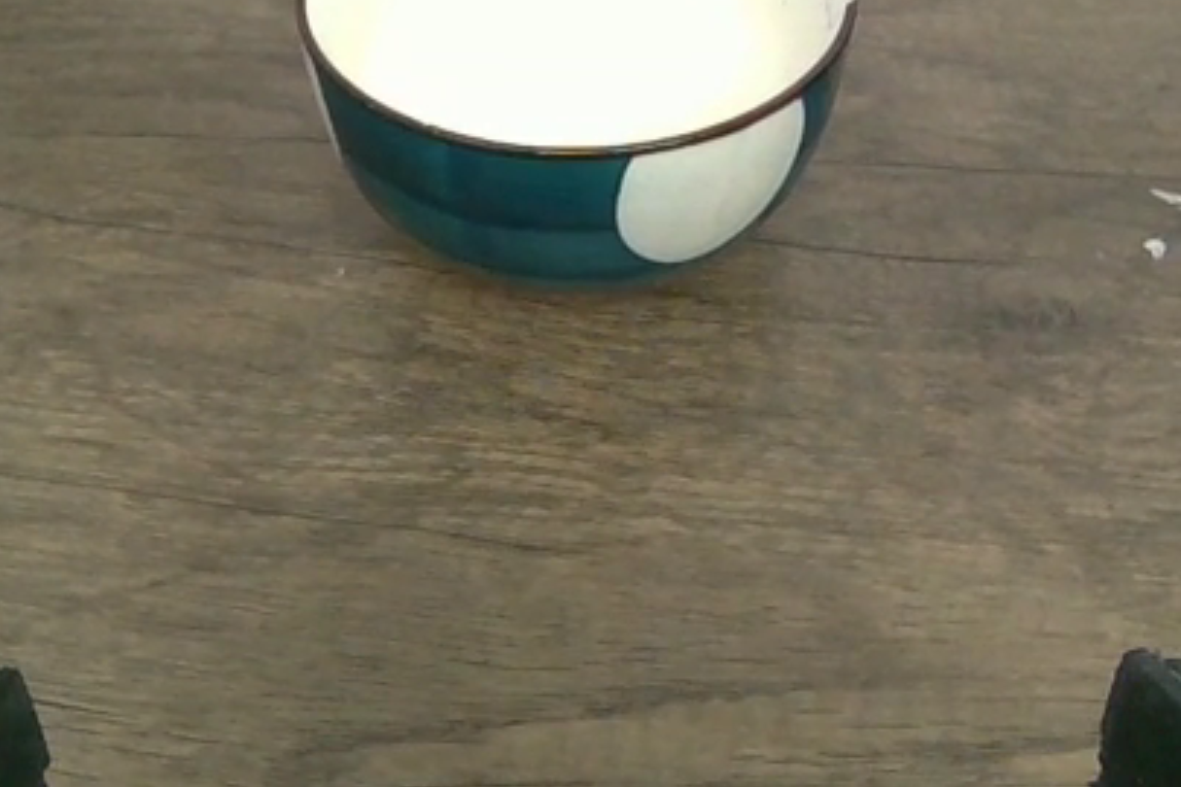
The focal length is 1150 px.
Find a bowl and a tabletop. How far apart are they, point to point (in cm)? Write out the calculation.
Bowl: at (578, 48), depth: about 28.3 cm
Tabletop: at (497, 575), depth: about 21.7 cm
Gap in the image plane: about 11.7 cm
Depth gap = 28.3 - 21.7 = 6.6 cm
Straight-line distance = sqrt(gap in the image plane^2 + depth gap^2) = sqrt(11.7^2 + 6.6^2) = 13.4 cm
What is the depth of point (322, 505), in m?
0.227
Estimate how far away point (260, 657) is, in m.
0.207
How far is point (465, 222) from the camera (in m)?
0.218
